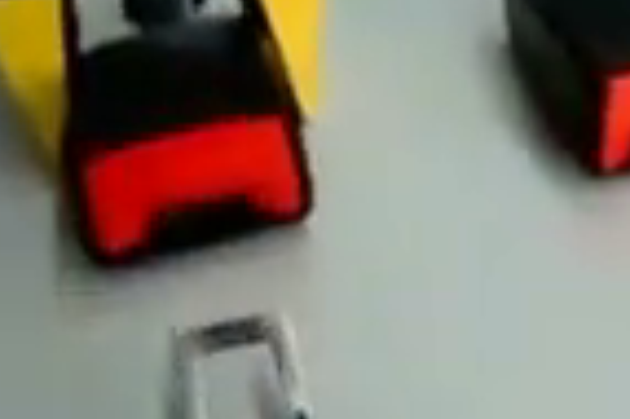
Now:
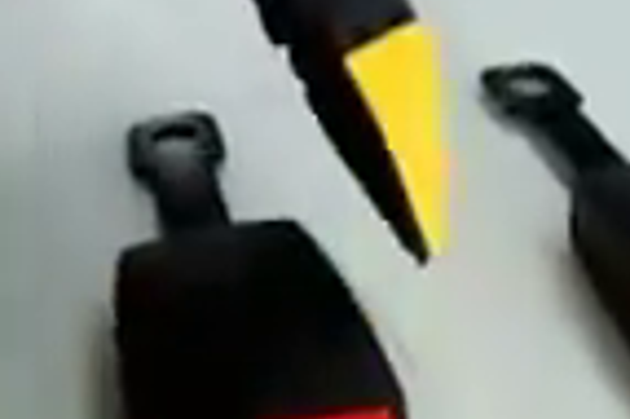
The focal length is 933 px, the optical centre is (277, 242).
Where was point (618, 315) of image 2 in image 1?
[535, 89]
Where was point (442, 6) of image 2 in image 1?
out of view
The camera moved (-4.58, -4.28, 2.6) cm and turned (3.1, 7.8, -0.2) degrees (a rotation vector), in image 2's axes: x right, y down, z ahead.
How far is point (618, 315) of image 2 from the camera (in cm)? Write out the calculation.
Same point in image 1: (535, 89)
Lens distortion: too large to triangulate
Depth by eye ~ 20.8 cm
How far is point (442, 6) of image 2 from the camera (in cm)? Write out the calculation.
Same point in image 1: out of view, so can't triangulate
Depth by eye ~ 35.7 cm
